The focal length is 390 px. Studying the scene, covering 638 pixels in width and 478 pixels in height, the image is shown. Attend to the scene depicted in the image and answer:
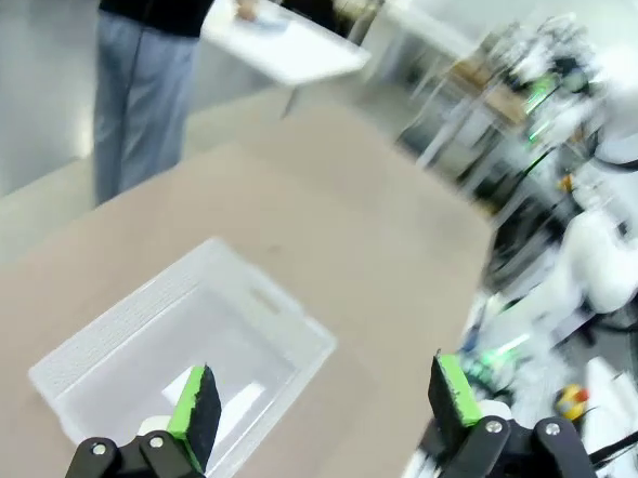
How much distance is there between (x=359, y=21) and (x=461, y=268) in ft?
10.878

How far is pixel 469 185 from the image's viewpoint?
1934 millimetres

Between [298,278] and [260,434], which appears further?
[298,278]

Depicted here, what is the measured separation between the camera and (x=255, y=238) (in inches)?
24.51

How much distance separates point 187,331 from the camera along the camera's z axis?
18.68 inches

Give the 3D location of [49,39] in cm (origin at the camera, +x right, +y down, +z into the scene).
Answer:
(-201.9, -153.0, 219.1)

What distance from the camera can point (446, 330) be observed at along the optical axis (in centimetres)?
66.6

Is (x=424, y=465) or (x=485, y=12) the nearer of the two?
(x=424, y=465)

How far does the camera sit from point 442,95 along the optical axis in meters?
3.714

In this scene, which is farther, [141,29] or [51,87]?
[51,87]

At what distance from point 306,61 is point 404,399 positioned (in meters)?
1.015

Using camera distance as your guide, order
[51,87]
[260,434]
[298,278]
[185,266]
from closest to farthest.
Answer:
[260,434] < [185,266] < [298,278] < [51,87]

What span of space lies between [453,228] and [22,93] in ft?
7.860

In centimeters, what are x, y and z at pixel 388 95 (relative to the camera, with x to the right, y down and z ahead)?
(68.5, -141.7, 367.5)

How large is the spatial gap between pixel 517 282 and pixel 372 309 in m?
1.825

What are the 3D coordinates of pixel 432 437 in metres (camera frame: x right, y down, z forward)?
(0.220, 0.379, 0.666)

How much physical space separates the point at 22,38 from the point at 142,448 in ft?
11.084

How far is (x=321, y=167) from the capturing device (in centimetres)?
82.6

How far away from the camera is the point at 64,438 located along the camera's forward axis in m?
0.321

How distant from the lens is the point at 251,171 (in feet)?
2.384

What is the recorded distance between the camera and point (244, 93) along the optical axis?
2.401m

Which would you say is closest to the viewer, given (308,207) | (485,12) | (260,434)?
(260,434)

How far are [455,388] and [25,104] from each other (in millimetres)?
2481
